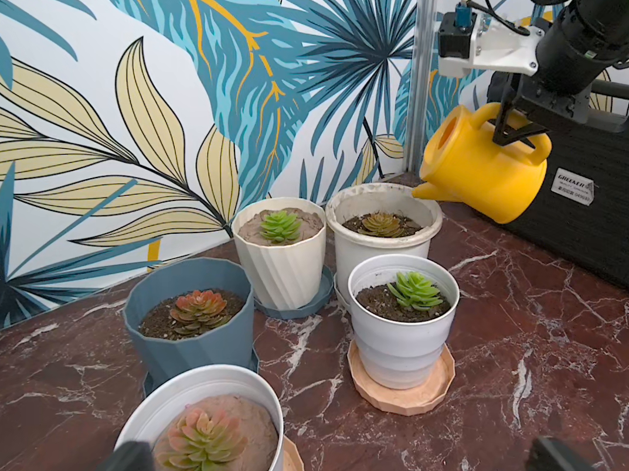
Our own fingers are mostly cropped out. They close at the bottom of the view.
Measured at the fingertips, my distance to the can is 41.4cm.
